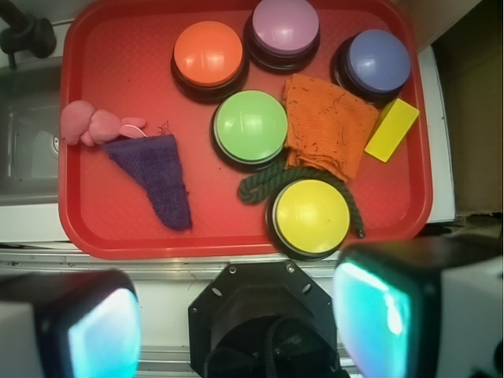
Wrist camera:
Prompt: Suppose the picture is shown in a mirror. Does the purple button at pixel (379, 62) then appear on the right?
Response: No

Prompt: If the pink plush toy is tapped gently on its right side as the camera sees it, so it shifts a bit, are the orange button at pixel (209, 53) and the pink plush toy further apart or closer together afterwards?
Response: Further apart

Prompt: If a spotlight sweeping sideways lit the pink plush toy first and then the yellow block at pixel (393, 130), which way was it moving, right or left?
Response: Right

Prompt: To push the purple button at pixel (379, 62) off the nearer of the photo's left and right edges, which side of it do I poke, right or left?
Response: Left

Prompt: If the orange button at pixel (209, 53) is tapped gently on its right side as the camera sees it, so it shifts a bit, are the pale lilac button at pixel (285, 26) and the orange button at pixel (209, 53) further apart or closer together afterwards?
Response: Further apart

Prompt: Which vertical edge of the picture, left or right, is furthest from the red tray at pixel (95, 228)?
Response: Right

